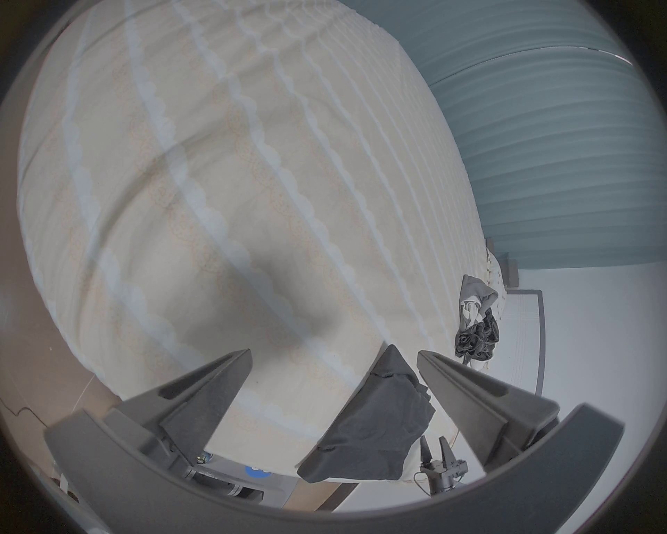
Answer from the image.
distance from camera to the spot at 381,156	256 mm
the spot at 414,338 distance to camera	295 mm
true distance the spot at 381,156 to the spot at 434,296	298 mm
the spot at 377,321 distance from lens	228 mm
